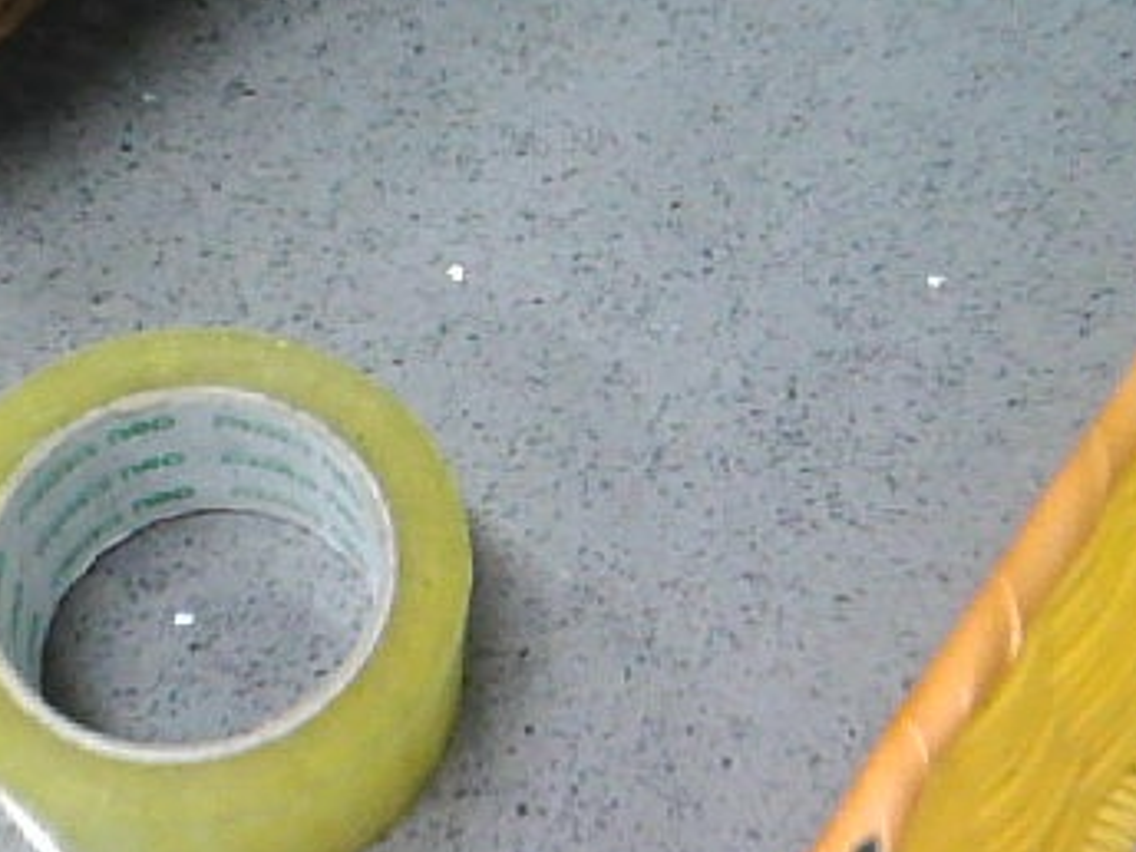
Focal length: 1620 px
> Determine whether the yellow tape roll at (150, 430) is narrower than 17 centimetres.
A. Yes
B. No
A. Yes
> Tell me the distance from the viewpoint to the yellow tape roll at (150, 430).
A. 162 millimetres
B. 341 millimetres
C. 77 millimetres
B. 341 millimetres
